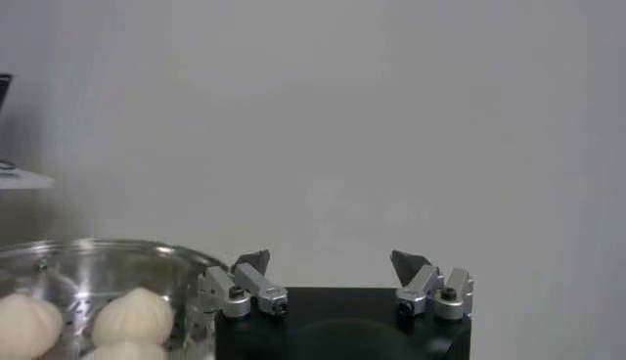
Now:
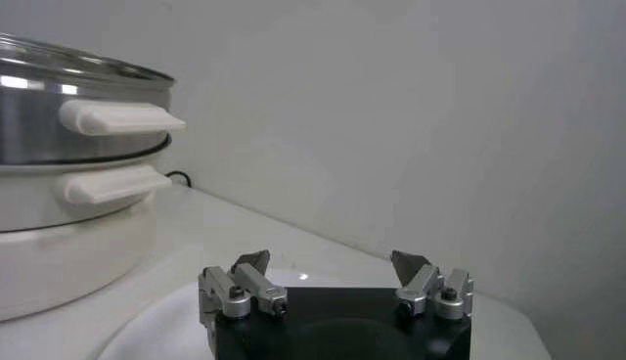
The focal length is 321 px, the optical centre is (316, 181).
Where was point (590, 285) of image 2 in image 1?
out of view
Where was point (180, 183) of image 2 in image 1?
hidden
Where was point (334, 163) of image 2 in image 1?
hidden
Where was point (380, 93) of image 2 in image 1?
[471, 264]
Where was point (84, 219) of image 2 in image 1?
out of view
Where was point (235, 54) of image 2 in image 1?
[301, 214]
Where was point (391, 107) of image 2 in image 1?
[489, 281]
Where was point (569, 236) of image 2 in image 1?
out of view
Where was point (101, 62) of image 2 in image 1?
[172, 251]
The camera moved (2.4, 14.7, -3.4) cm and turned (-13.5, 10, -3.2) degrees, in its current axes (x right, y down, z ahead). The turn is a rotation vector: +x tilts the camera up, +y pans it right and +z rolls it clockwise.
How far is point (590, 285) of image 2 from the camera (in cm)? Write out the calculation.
In image 1: out of view, so can't triangulate
Depth by eye ≈ 44.6 cm
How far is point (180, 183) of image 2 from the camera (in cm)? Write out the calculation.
In image 1: hidden, so can't triangulate
Depth by eye ≈ 63.4 cm
